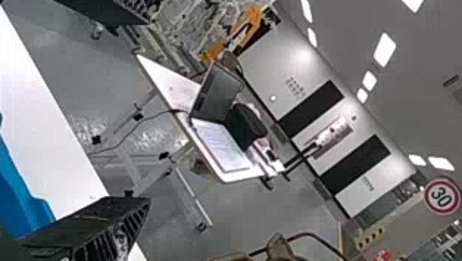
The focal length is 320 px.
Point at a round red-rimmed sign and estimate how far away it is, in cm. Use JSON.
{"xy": [443, 196], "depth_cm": 427.3}
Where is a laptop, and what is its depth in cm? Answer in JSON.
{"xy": [222, 84], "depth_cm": 131.8}
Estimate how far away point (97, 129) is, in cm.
201.0
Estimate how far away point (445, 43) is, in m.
3.523
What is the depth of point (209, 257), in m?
2.079
